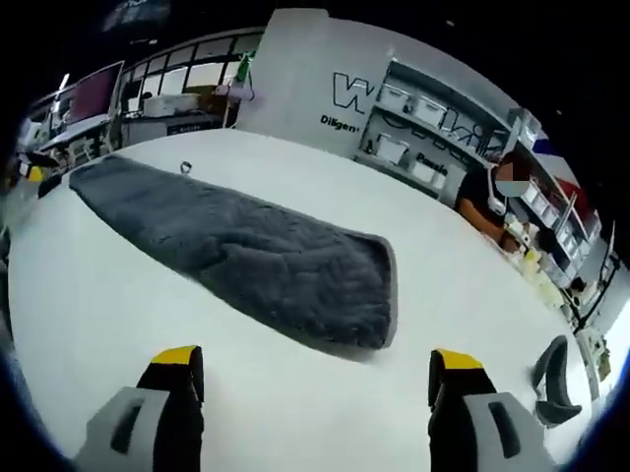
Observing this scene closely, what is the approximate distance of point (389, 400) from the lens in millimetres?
131

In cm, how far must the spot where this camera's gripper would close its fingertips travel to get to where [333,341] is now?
2.9

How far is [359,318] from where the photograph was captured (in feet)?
0.53

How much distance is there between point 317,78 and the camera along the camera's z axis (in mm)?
1914

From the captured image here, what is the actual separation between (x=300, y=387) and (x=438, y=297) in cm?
23.5

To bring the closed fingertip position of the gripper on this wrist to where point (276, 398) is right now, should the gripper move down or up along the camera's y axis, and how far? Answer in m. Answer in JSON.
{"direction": "down", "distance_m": 0.045}

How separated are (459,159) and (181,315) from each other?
2998 mm

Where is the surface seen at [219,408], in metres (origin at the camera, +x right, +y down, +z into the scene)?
(-0.064, 0.102, 0.097)

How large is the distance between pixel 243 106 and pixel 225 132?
6.500 ft

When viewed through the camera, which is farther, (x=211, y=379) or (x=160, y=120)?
(x=160, y=120)

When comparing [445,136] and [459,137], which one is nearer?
[445,136]

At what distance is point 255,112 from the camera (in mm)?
2215

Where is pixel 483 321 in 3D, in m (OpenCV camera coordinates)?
(0.274, 0.111, 0.246)

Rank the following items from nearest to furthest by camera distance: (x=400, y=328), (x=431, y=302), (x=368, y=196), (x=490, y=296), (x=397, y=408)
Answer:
1. (x=397, y=408)
2. (x=400, y=328)
3. (x=431, y=302)
4. (x=490, y=296)
5. (x=368, y=196)

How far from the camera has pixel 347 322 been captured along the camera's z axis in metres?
0.16

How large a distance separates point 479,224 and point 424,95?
6.699ft

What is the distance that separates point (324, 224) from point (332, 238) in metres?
0.03

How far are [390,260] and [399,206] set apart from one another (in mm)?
368

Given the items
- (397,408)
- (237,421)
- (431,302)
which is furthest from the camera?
(431,302)

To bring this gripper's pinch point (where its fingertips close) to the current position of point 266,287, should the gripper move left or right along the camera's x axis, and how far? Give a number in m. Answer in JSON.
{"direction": "left", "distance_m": 0.055}

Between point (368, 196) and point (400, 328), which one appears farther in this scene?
point (368, 196)

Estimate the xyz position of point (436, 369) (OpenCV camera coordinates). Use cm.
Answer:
(6.0, 5.8, 7.9)

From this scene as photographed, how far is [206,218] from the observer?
21.6 cm

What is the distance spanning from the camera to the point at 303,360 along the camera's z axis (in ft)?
0.48

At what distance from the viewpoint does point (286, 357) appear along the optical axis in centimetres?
14.5

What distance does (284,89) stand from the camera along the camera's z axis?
2.03 metres

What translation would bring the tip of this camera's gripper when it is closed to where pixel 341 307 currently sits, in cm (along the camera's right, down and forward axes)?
(1.0, -0.8, 4.8)
